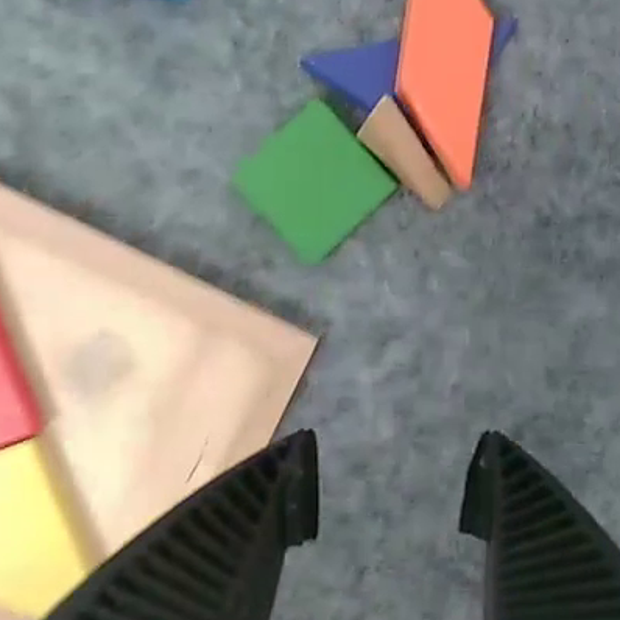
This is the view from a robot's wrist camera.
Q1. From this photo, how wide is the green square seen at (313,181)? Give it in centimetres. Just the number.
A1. 3.6

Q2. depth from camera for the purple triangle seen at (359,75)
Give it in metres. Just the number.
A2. 0.209

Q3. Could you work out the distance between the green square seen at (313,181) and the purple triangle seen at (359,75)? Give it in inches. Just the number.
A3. 1.4

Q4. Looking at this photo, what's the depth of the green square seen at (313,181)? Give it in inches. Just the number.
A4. 8.2

